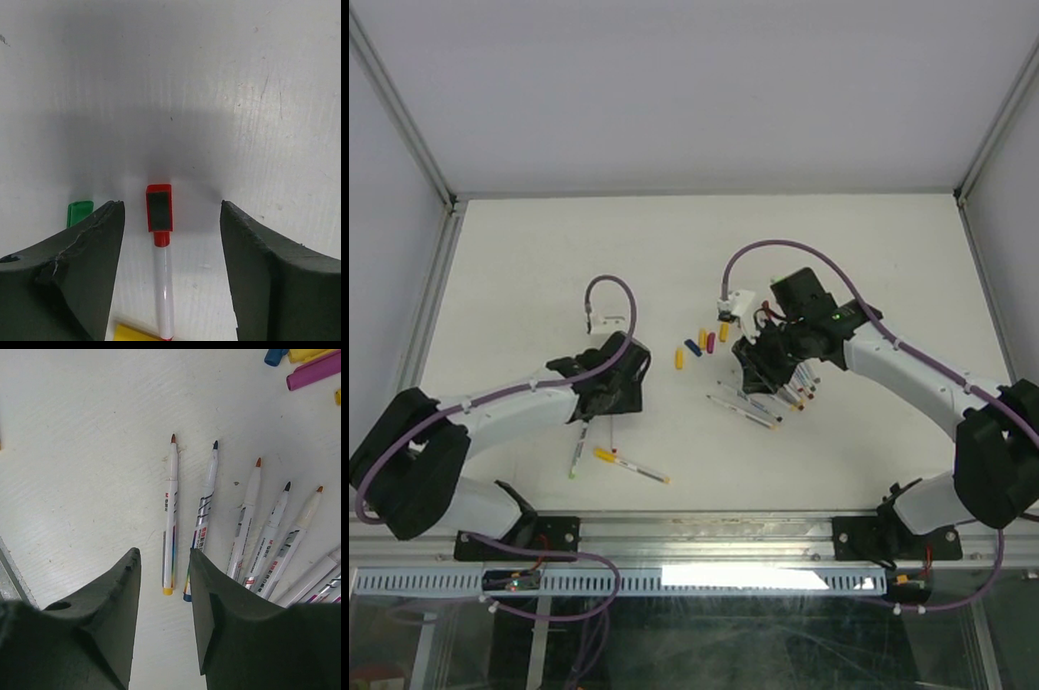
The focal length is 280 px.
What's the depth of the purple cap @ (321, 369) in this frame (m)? 0.184 metres
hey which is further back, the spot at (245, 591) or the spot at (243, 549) the spot at (243, 549)
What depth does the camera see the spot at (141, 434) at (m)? 0.227 metres
